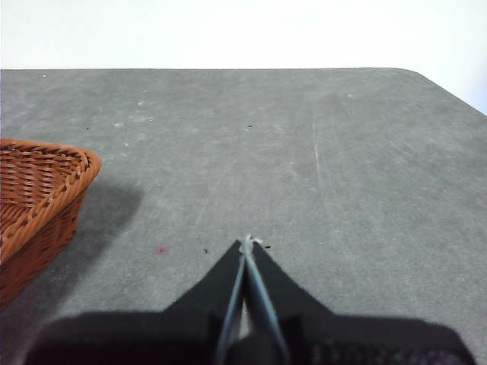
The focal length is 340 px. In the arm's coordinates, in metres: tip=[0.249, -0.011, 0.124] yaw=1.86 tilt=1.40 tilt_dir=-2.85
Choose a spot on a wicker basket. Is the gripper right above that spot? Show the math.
Wicker basket: at (46, 178)
Where the gripper would land: below the picture
Error right in the picture ~ -0.174 m
Error up in the picture ~ 0.155 m
Picture right, in the arm's axes = (cos(yaw), sin(yaw)) = (cos(1.86), sin(1.86)) = (-0.285, 0.958)
Picture up, in the arm's axes = (-sin(yaw), cos(yaw)) = (-0.958, -0.285)
Move = error right * picture right + error up * picture up = -0.174 * (-0.285, 0.958) + 0.155 * (-0.958, -0.285) = (-0.099, -0.211) m
New position = tip + move = (0.249, -0.011) + (-0.099, -0.211) = (0.150, -0.222) m
Distance to move = sqrt((-0.099)**2 + (-0.211)**2) = 0.233 m
Lined up (within 0.02 m)? 0.233 >= 0.02, so no
